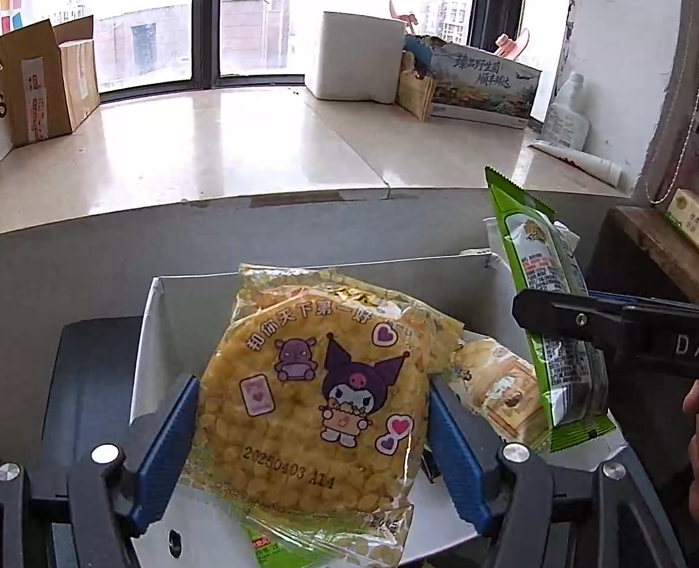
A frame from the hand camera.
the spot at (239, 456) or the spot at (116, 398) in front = The spot at (239, 456).
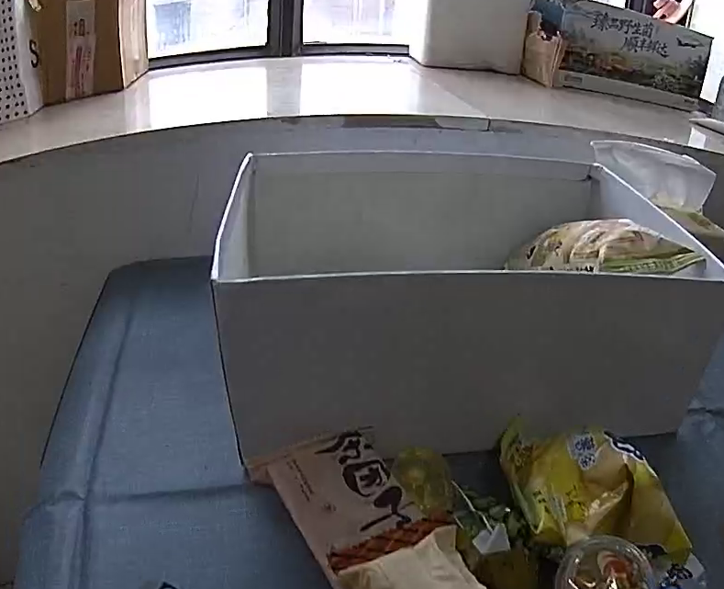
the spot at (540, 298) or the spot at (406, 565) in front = The spot at (406, 565).
